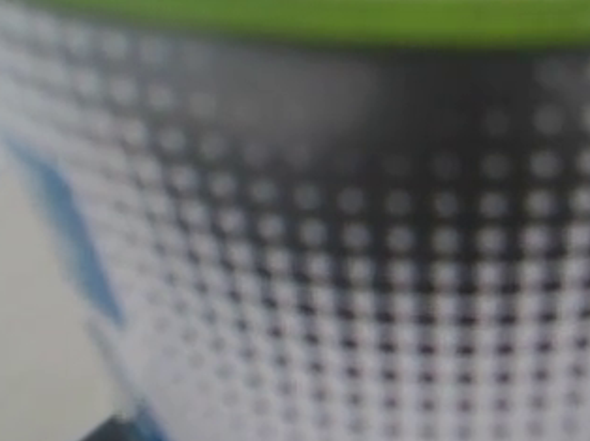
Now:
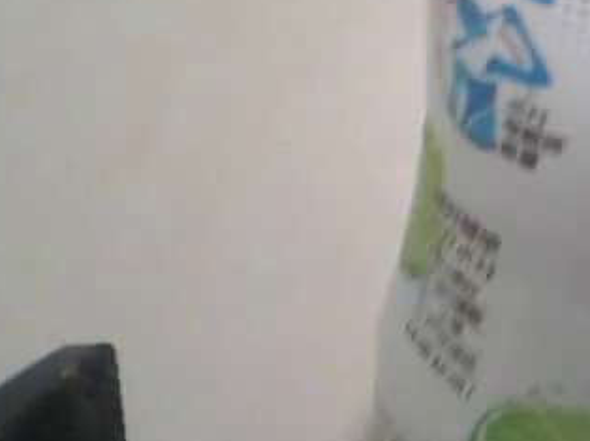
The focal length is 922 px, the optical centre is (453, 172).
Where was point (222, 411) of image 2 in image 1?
out of view
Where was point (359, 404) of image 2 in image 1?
out of view
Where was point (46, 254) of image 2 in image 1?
out of view
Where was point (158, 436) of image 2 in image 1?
out of view
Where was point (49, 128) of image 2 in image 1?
hidden
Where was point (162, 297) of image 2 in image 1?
out of view
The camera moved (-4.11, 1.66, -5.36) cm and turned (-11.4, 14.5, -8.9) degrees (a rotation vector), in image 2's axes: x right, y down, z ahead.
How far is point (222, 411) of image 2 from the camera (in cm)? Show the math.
In image 1: out of view, so can't triangulate
Depth by eye ≈ 19.9 cm
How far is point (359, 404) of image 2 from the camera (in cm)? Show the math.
In image 1: out of view, so can't triangulate
Depth by eye ≈ 20.3 cm
